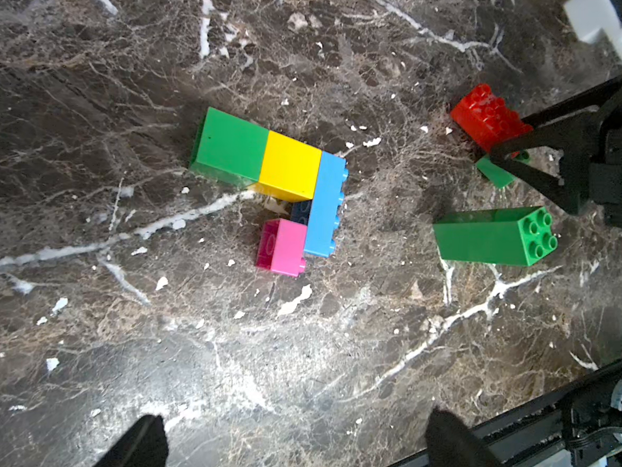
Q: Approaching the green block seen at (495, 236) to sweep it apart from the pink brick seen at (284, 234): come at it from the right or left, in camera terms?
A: left
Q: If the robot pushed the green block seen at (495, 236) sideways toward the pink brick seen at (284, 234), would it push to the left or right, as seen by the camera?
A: left
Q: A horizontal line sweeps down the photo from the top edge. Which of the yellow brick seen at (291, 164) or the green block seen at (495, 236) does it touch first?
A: the yellow brick
